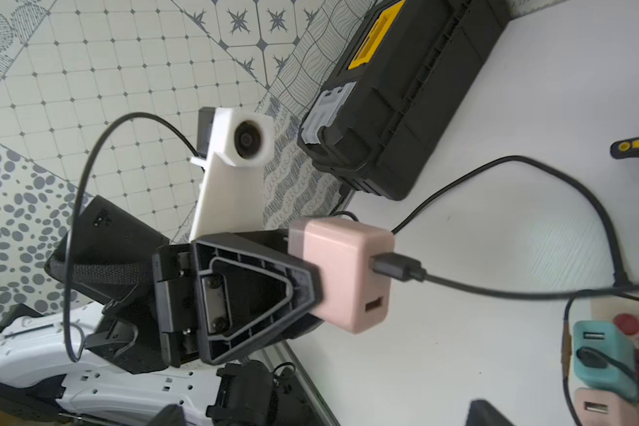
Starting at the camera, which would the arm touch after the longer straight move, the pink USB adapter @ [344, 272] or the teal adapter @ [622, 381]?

the teal adapter

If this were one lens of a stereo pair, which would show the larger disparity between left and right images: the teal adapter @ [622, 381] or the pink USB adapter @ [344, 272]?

the pink USB adapter

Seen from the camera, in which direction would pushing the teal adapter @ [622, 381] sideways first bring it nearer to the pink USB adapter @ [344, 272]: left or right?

left

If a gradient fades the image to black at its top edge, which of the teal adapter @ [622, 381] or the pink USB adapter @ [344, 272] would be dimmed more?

the pink USB adapter

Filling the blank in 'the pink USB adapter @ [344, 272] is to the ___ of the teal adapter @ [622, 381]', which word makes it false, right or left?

right

